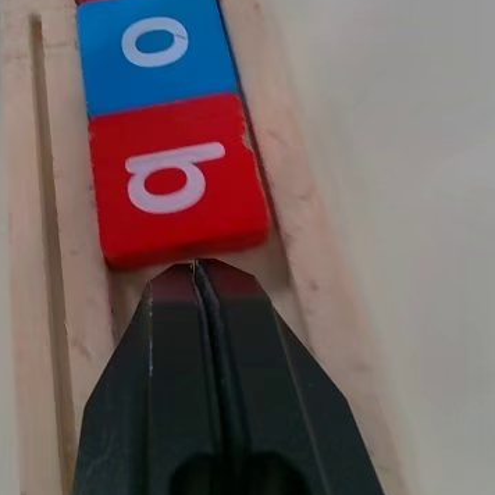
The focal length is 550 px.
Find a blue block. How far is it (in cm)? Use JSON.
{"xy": [155, 47], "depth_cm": 11.2}
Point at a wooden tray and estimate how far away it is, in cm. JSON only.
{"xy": [71, 303], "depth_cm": 10.0}
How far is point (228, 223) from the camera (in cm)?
9.5
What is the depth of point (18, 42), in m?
0.127
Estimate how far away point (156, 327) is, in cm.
6.8
